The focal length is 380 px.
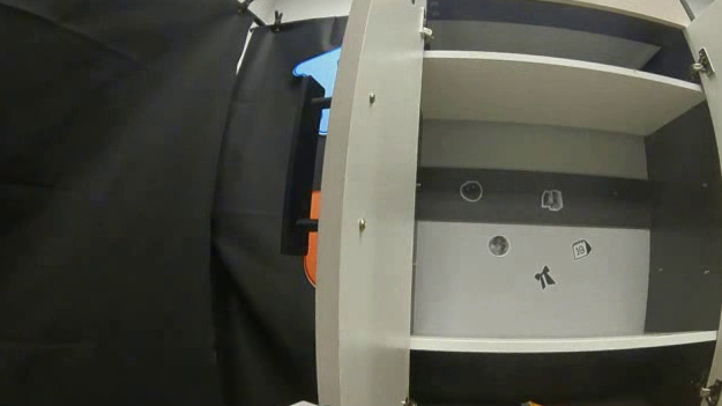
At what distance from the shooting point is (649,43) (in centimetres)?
46.4

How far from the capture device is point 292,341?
0.858m

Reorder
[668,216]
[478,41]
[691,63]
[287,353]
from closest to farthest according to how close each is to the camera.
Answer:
[691,63]
[668,216]
[478,41]
[287,353]

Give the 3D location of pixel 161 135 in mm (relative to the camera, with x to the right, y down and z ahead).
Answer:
(-479, -191, 774)

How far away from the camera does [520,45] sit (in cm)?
60.5

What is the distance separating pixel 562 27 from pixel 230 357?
1.136m

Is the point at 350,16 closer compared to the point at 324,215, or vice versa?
the point at 324,215

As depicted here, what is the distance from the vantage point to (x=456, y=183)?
0.664 metres

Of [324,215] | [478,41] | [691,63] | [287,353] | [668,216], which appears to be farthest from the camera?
[287,353]

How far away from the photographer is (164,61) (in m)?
0.761

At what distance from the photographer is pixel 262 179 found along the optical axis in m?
0.972

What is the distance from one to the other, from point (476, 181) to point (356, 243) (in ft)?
1.610

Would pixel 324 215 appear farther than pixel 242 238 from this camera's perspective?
No

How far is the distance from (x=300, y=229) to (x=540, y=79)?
463mm

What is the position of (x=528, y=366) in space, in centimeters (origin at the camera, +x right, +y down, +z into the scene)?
(28.8, 32.6, 54.2)

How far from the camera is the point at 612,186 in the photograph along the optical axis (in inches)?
22.83

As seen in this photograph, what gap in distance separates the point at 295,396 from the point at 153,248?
1.800ft

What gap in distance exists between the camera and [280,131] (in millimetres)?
1017

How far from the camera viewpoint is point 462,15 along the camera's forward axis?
551mm

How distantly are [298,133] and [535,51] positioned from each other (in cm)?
59.7

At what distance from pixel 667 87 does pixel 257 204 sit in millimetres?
936

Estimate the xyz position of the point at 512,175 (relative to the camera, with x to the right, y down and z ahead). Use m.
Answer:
(0.275, -0.064, 0.638)
